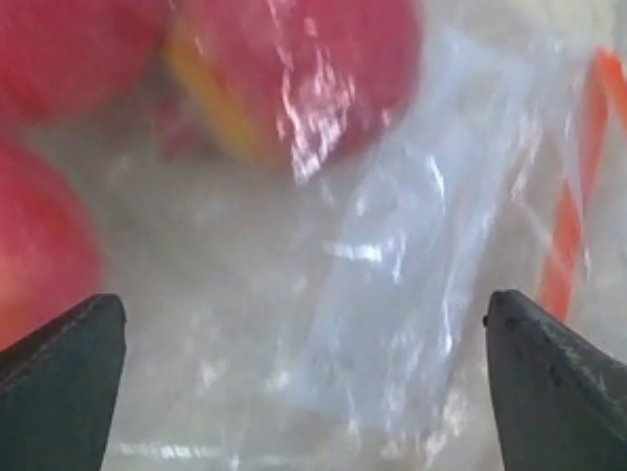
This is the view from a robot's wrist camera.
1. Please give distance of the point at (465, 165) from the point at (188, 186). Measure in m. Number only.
0.098
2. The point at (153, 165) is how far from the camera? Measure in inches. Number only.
9.7
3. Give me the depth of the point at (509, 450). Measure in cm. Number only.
13.4
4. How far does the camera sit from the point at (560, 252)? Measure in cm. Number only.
29.6
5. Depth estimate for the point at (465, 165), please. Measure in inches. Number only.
11.2
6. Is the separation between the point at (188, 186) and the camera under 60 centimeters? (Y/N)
Y
